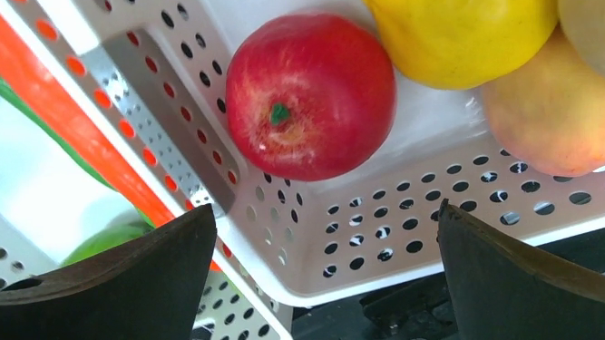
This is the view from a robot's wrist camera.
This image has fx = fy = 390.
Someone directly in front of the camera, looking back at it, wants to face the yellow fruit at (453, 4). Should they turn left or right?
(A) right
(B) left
(B) left
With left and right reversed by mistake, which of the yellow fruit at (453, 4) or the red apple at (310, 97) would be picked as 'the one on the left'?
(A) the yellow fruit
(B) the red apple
(A) the yellow fruit
